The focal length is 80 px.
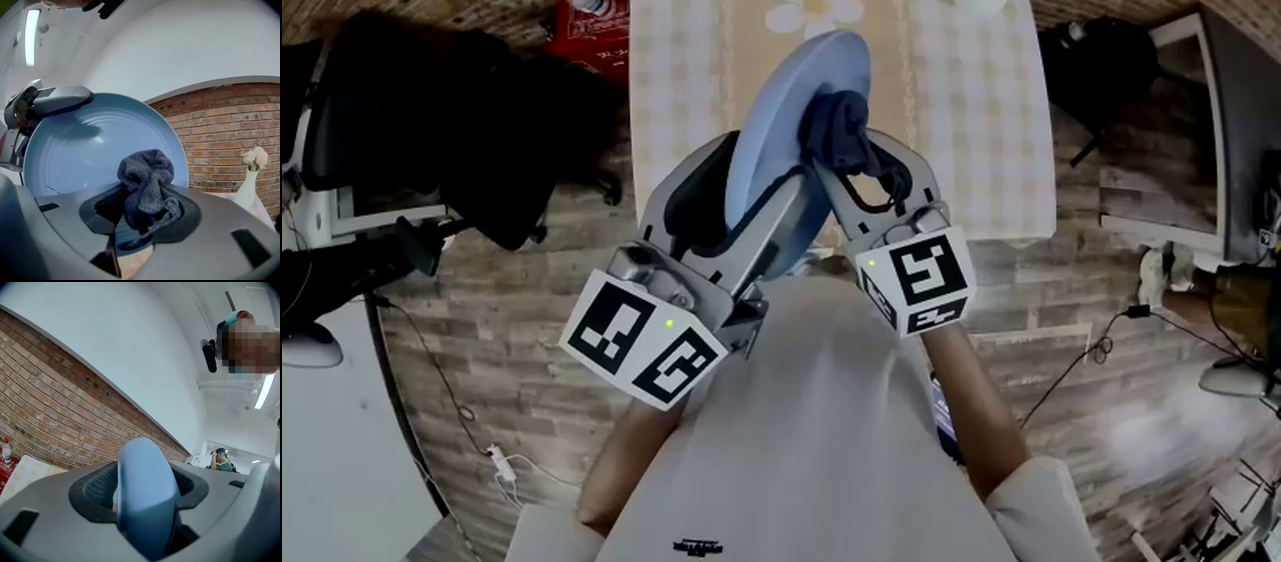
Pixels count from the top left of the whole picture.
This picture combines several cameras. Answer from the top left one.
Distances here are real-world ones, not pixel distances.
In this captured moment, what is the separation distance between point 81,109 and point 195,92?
2.452ft

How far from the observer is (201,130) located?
0.533m

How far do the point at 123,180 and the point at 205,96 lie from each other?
744 millimetres

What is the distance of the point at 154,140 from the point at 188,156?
58.5 centimetres

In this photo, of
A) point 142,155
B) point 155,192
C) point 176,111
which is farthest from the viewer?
point 176,111

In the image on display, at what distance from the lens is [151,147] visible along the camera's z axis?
16.9 centimetres

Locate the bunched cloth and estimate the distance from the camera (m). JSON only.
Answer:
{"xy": [147, 183], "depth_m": 0.089}

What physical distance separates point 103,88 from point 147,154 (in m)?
1.387

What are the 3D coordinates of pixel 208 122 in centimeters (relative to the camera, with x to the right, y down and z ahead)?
(49.6, -12.5, 49.7)

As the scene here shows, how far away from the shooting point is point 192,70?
0.413 metres

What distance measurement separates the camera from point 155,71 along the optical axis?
0.583 m

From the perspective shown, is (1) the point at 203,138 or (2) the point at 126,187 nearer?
(2) the point at 126,187

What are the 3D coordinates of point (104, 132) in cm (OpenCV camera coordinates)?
(-6.6, -1.5, 14.6)

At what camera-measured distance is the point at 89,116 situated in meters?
0.131

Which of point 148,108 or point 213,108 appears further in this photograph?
point 213,108

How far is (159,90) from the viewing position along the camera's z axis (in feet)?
1.947

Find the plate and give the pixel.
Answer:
[90, 147]

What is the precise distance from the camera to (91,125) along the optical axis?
0.444ft

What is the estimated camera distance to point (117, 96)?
0.129 metres
